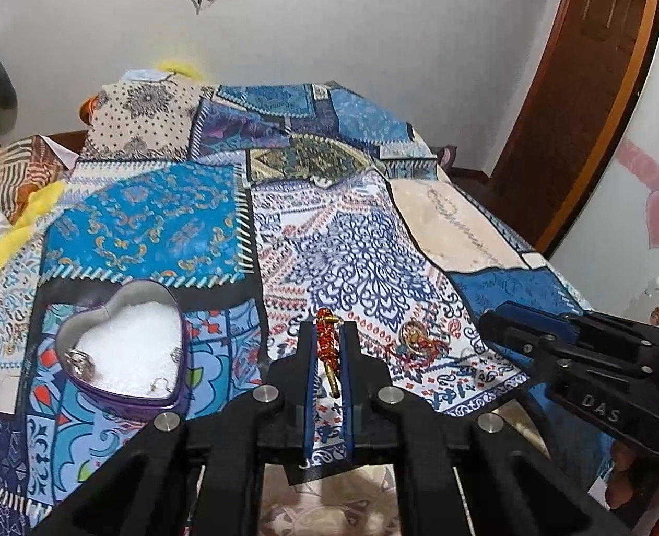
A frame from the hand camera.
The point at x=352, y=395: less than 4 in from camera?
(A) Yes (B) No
(A) Yes
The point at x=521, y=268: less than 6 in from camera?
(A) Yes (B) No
(B) No
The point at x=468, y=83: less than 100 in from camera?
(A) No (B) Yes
(B) Yes
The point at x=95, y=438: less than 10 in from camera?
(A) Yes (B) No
(A) Yes
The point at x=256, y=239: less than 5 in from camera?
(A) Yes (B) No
(B) No
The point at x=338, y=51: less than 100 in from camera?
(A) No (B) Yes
(B) Yes
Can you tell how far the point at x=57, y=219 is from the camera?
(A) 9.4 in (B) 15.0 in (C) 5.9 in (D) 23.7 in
(A) 9.4 in
